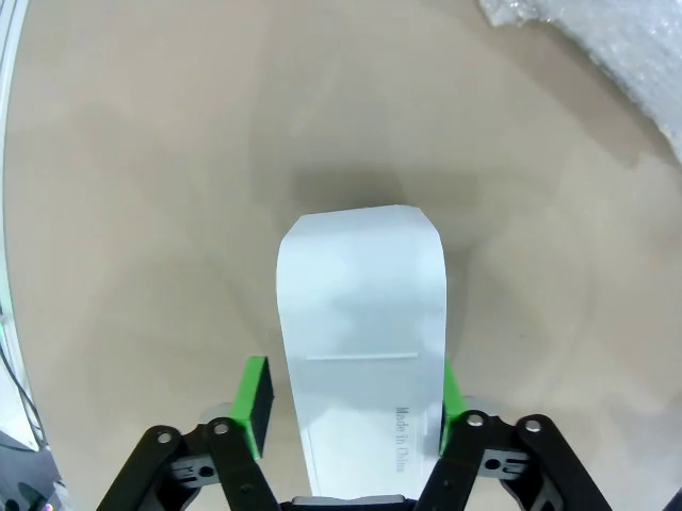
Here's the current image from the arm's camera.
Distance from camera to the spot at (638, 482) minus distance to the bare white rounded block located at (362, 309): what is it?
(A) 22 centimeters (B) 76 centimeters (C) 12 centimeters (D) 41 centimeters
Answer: (C) 12 centimeters
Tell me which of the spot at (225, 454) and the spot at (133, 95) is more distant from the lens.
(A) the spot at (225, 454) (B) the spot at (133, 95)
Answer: (B) the spot at (133, 95)
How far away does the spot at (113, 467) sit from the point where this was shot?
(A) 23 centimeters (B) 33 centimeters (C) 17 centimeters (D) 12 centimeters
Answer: (A) 23 centimeters
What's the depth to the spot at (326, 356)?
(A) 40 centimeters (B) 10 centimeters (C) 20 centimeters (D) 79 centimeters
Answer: (B) 10 centimeters
